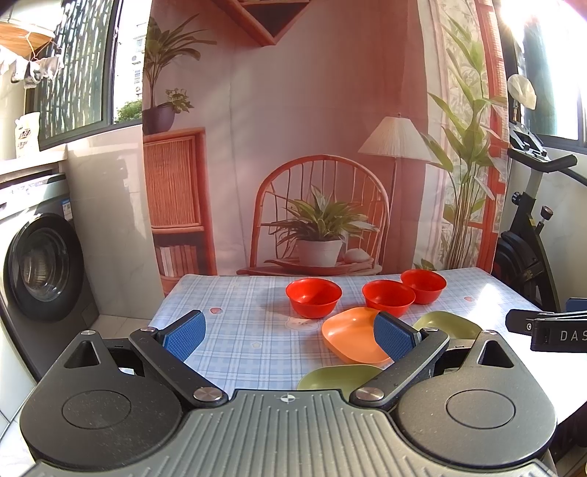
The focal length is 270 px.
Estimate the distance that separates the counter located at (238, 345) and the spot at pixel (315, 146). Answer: 22.0 in
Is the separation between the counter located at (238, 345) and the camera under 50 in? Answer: Yes
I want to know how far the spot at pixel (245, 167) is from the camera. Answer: 29.8 in
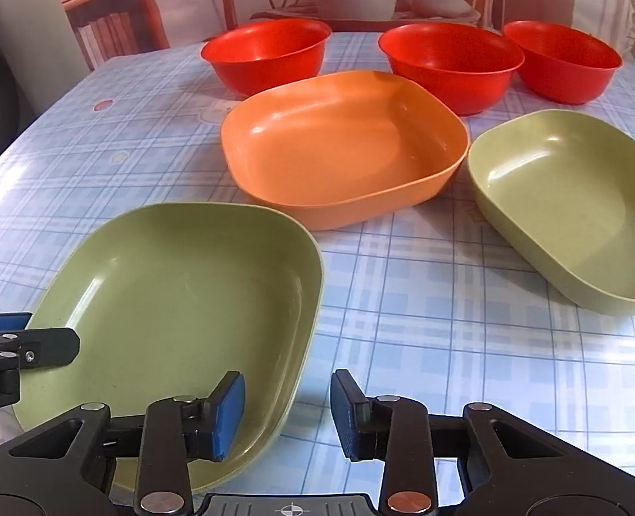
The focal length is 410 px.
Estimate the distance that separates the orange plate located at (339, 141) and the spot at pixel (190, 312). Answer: 6.8 in
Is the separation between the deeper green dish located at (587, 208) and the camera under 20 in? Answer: Yes
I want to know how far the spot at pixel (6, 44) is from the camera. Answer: 40.4 in
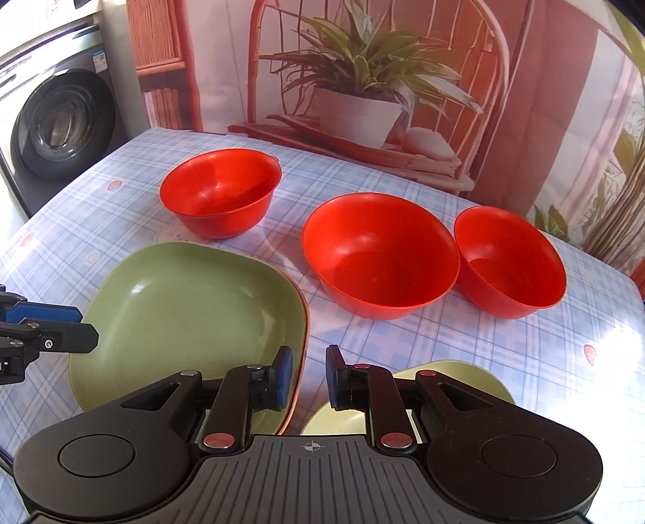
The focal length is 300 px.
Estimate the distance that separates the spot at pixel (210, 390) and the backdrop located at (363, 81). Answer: 18.4 in
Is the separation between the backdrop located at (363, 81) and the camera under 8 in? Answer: No
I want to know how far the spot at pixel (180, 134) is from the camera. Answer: 18.4 in
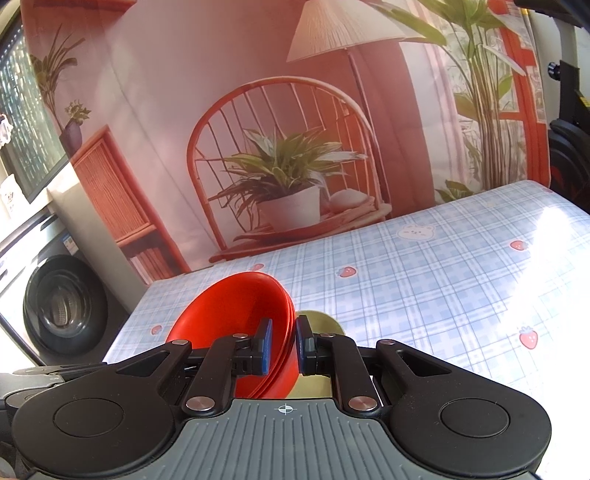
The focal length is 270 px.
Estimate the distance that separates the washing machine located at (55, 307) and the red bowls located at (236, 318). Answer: 58.1 in
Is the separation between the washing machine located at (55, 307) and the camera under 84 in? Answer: Yes
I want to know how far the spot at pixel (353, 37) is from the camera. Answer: 15.5 in
